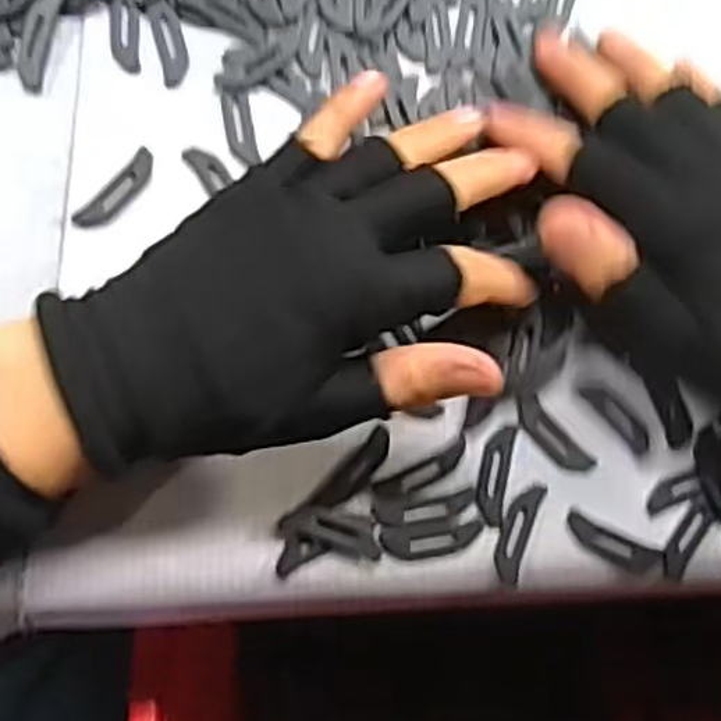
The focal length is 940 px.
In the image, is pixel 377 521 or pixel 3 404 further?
pixel 377 521

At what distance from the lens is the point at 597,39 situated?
0.34m

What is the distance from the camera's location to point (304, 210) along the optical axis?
0.28 meters

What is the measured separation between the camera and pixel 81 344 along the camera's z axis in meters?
0.27

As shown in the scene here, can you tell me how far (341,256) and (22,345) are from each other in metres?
0.09

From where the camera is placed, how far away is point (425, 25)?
1.129 ft

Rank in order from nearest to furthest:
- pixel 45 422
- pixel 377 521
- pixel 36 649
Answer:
pixel 45 422, pixel 377 521, pixel 36 649

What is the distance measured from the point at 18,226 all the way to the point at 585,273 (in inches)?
7.51

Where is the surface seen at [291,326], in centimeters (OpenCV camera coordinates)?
(-1.9, -1.0, 26.5)

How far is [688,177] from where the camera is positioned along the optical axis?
30.2cm

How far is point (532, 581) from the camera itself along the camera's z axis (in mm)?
322

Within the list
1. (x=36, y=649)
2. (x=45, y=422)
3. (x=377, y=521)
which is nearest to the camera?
(x=45, y=422)

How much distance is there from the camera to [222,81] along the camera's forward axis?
0.34 metres

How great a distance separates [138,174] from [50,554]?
0.426ft

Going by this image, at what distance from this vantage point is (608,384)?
330 mm

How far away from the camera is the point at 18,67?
33.5 centimetres

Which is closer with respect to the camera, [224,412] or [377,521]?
[224,412]

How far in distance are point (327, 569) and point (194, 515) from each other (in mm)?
48

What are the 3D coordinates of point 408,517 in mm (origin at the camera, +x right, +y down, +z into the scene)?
(17, 52, 321)

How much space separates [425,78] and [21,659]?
0.33 m

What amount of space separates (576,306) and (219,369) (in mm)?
137

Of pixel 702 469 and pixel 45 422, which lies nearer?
pixel 45 422

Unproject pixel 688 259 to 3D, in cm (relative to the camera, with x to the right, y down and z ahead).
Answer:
(10.4, -3.2, 28.9)
